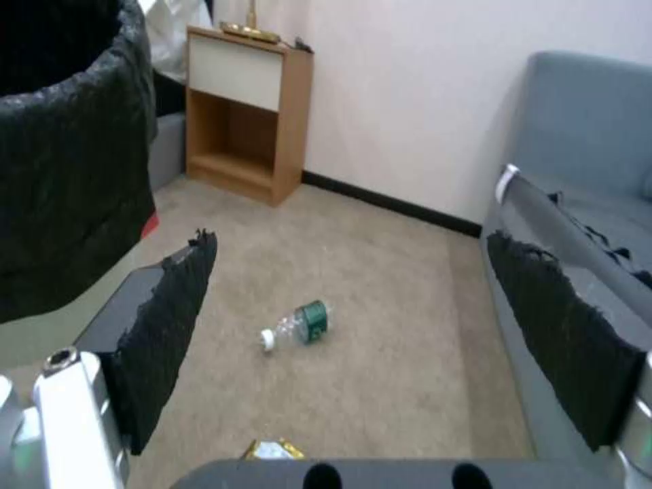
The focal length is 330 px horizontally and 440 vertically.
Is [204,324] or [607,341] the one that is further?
[204,324]

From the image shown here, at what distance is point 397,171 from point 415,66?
1.078 ft

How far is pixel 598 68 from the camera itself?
1.076 m

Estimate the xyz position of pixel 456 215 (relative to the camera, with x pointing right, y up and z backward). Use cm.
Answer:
(56.4, 9.7, -144.2)

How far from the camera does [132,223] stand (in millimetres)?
310

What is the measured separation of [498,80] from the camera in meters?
1.278

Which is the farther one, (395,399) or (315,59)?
(315,59)

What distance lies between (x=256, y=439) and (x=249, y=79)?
959 mm

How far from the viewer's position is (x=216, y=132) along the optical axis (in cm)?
149.5

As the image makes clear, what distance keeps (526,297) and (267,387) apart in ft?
1.952

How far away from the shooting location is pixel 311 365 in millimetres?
705

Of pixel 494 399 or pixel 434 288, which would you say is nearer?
pixel 494 399

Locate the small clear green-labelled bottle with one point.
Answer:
(298, 324)

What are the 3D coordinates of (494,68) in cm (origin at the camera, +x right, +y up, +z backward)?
(64.5, 51.2, -127.1)

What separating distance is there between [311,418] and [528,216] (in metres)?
0.635

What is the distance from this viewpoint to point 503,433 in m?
0.655

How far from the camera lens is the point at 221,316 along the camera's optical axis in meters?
0.769

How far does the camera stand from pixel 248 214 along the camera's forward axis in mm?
1212
